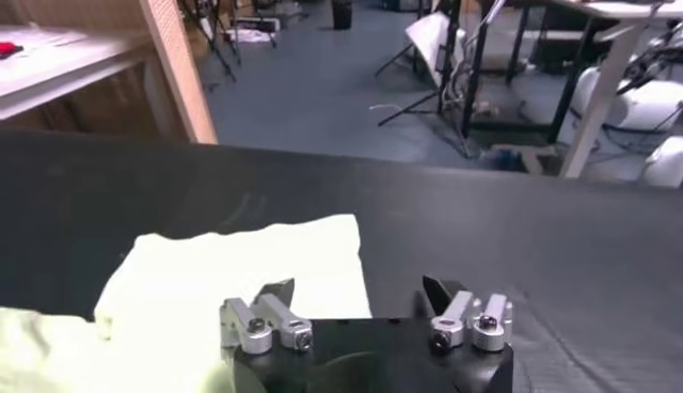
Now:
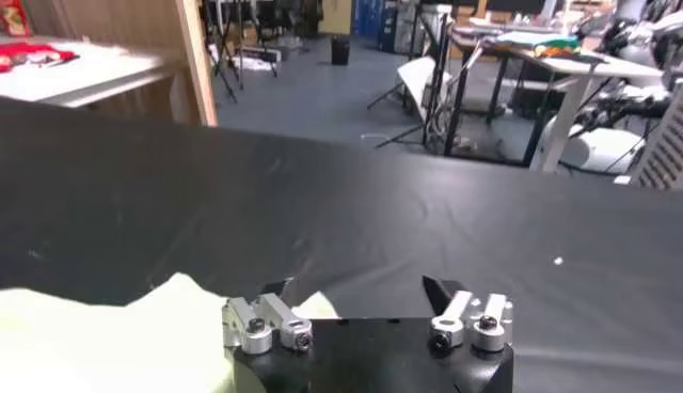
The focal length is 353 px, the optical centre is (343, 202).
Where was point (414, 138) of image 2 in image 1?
[428, 107]
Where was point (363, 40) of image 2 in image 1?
[367, 1]
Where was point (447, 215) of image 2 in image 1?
[521, 296]
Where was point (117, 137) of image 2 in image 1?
[25, 170]
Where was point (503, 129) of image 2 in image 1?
[525, 89]
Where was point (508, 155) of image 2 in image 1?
[534, 119]
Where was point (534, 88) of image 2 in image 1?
[560, 38]
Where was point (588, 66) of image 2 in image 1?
[648, 8]
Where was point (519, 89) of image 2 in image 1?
[542, 41]
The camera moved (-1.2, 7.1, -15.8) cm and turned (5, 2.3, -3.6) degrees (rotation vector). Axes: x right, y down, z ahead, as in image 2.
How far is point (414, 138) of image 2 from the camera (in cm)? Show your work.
Same point in image 1: (428, 107)
Lens distortion: small
Corrected for the turn = (428, 107) rotated by (-5, -2.3, 3.6) degrees = (416, 145)
Disparity in y = 145 − 138 = 7 px, too small to triangulate
Depth ≈ 264.9 cm
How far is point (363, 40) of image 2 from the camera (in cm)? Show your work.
Same point in image 1: (367, 1)
Lens distortion: small
Corrected for the turn = (367, 1) rotated by (-5, -2.3, 3.6) degrees = (363, 42)
Disparity in y = 42 − 40 = 2 px, too small to triangulate
Depth ≈ 683.4 cm
